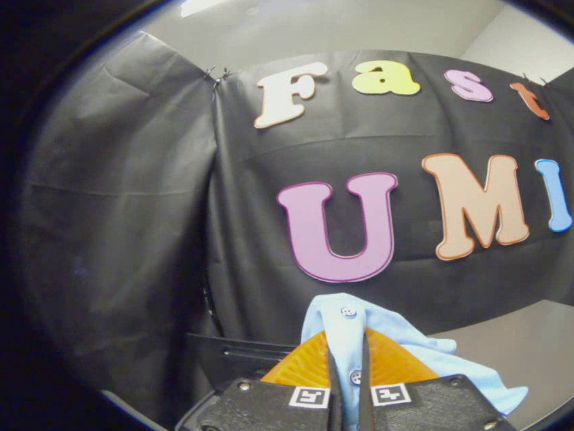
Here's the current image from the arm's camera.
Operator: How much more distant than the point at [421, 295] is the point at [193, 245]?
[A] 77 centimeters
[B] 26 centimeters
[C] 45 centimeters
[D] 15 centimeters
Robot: [D] 15 centimeters
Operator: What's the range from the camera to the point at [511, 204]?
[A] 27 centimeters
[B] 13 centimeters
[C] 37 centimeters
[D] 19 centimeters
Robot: [C] 37 centimeters
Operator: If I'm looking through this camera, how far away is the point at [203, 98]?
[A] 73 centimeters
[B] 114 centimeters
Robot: [A] 73 centimeters
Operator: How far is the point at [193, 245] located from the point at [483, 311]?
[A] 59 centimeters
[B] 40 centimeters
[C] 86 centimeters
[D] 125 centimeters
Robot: [C] 86 centimeters
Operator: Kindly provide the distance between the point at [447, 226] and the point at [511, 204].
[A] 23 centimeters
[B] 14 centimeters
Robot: [A] 23 centimeters
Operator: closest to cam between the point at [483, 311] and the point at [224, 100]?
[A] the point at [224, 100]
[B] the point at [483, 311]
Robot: [B] the point at [483, 311]
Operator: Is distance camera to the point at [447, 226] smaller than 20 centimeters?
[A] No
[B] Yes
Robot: [A] No
